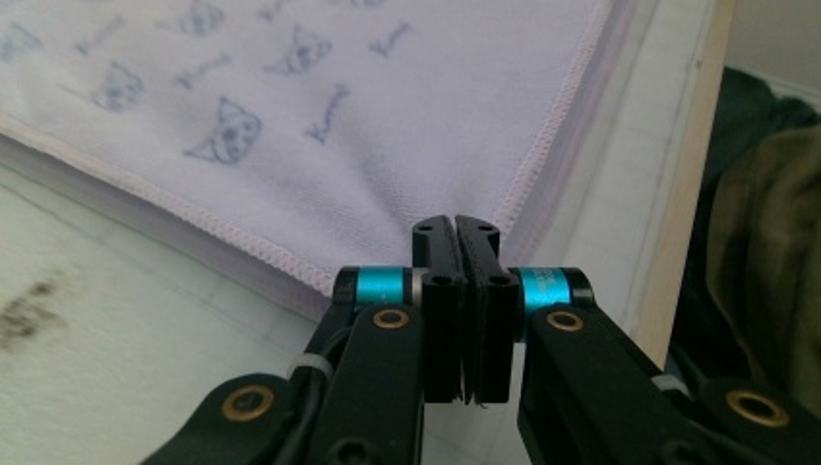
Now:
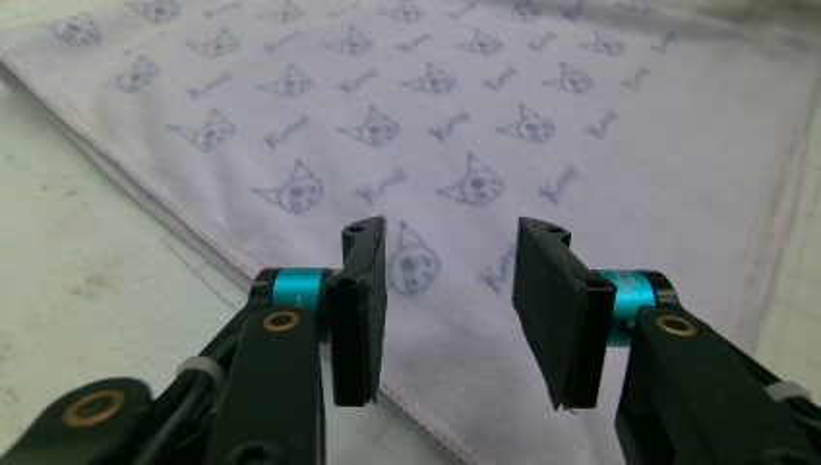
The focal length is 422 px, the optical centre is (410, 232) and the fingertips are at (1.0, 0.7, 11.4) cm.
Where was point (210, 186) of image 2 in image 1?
[16, 94]
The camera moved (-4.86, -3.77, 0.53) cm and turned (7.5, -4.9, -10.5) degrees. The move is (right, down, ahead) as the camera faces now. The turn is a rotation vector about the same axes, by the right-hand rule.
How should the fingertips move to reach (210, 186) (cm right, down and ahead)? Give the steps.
In image 1: (16, 94)
Lens distortion: small
With the camera's turn undone = (16, 94) rotated by (-7.5, 4.9, 10.5) degrees = (115, 102)
Shift in x = 115 - 210 = -95 px
Pixels from centre = 115 - 410 = -295 px
Depth = (focal length * move right - pixels from centre * move ahead) / shift = (422 * (-4.86) - (-295) * 0.53) / (-95) = (-2050.92 - (-156.35)) / (-95) = -1894.57 / (-95) = 19.9 cm
Right of the camera = (x - centre x) * depth / focal length = (210 - 410) * 19.9 / 422 = -9.4 cm
Down from the camera = (y - centre y) * depth / focal length = (186 - 232) * 19.9 / 422 = -2.2 cm
Offset = (right, down, depth) - fingertips = (-9.4, -2.2, 19.9) - (1.0, 0.7, 11.4) = (-10.4, -2.9, 8.5) cm
Would the fingertips close on that exact spot? no
